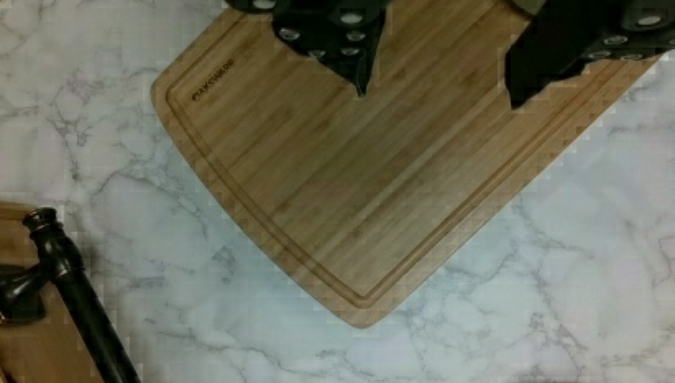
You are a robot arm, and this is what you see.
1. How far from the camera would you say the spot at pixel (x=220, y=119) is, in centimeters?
44.3cm or so.
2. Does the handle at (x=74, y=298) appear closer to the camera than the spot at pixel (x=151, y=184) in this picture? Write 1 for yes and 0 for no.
1
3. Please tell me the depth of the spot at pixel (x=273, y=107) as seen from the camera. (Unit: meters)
0.438m from the camera.
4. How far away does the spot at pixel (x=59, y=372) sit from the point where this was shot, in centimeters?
Close to 38.6cm.
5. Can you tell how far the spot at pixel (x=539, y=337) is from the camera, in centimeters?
I'd estimate 41.2cm.
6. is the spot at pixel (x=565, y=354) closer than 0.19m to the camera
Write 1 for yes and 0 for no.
0
